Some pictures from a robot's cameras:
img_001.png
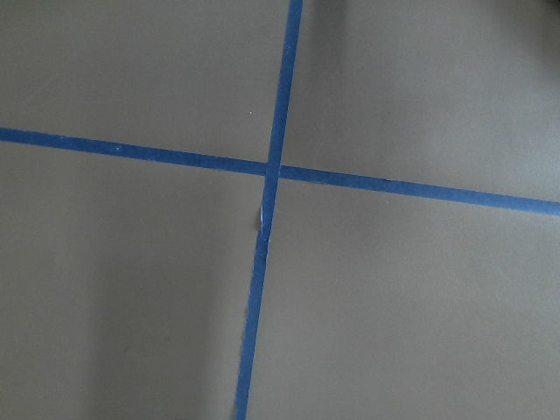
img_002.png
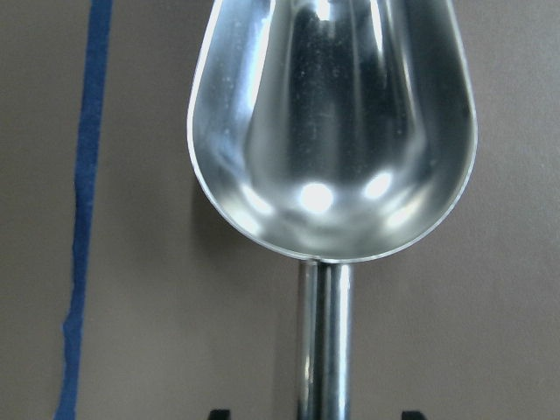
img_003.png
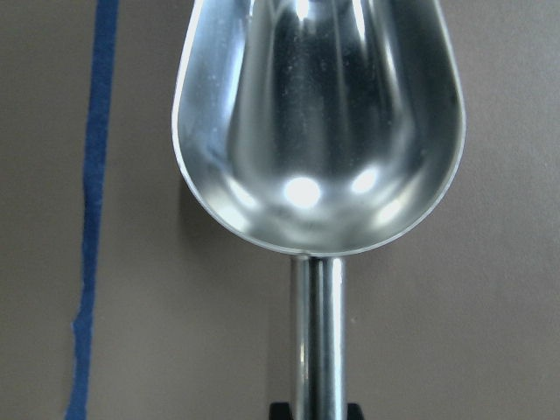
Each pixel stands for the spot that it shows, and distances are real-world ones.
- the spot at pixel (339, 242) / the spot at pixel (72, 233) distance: 0.124 m
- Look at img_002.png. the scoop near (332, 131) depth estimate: 0.159 m
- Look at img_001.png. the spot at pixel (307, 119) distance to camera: 0.310 m
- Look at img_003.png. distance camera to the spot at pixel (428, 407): 0.187 m
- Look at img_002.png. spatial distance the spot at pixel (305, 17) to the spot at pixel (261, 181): 0.072 m
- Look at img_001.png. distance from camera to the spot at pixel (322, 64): 0.310 m
